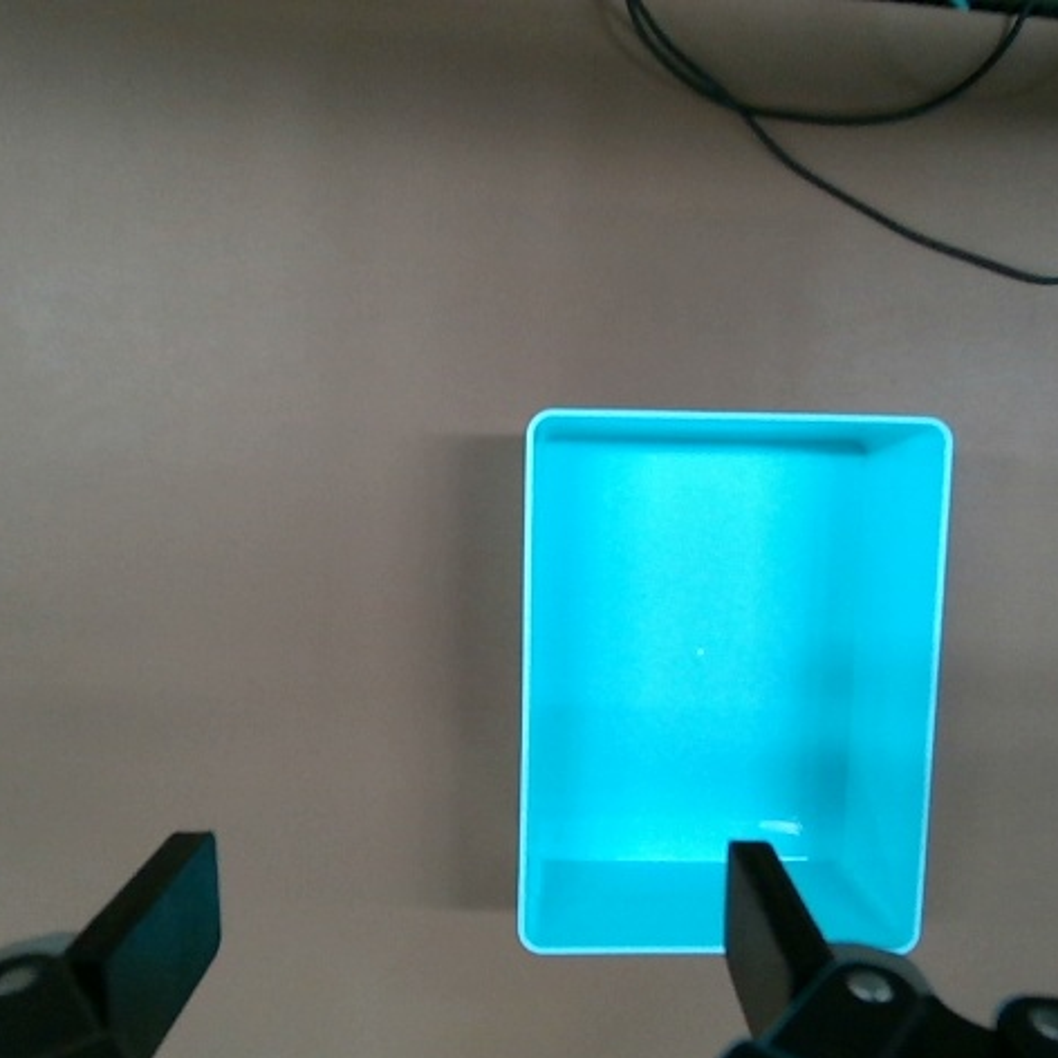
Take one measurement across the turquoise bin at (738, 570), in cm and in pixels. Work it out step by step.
True size ≈ 25.8 cm
Opposite edges: (524, 681), (934, 689)
Size in the image = sqrt((934 - 524)^2 + (689 - 681)^2) = 410 px
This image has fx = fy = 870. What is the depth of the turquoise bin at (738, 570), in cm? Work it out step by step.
Depth = focal length * true size / size in the image = 870 * 25.8 / 410 = 54.7 cm
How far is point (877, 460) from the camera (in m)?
0.57
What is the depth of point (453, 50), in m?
0.56
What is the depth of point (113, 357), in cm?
57.4
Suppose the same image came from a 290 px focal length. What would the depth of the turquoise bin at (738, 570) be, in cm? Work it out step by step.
Depth = focal length * true size / size in the image = 290 * 25.8 / 410 = 18.2 cm
